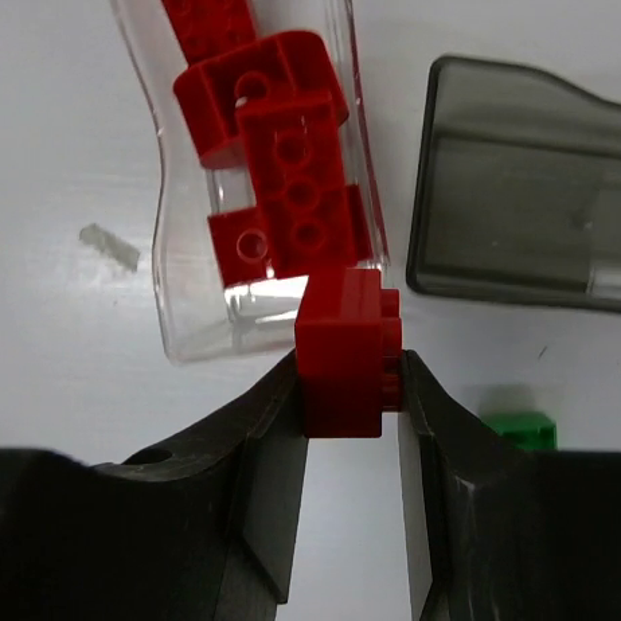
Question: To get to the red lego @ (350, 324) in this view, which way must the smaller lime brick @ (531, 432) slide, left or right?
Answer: Left

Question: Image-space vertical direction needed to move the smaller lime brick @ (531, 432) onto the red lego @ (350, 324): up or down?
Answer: Up

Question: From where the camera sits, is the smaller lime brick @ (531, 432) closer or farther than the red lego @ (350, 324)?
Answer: Farther

